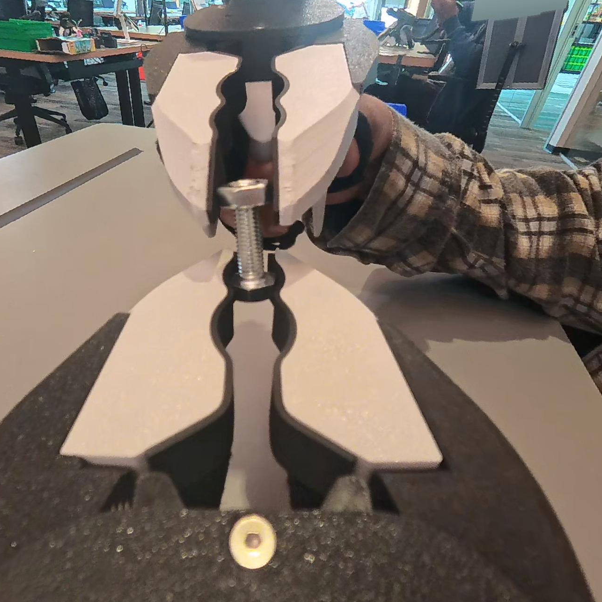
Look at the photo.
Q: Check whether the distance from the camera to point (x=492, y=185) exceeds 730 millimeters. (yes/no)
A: no
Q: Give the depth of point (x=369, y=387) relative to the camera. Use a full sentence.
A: The camera sees point (x=369, y=387) at a depth of 80 millimeters.
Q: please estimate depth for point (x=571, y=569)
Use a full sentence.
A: The depth at point (x=571, y=569) is 58 millimeters.
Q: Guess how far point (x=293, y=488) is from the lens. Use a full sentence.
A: The distance from the camera to point (x=293, y=488) is 215 millimeters.
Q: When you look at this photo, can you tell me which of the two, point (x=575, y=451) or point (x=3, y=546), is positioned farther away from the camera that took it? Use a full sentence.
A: Comparing point (x=3, y=546) and point (x=575, y=451), the more distant object is point (x=575, y=451).
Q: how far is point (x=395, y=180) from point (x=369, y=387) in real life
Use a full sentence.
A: The estimated distance from point (x=395, y=180) to point (x=369, y=387) is 204 millimeters.
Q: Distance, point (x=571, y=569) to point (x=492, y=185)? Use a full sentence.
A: The distance from point (x=571, y=569) to point (x=492, y=185) is 311 millimeters.
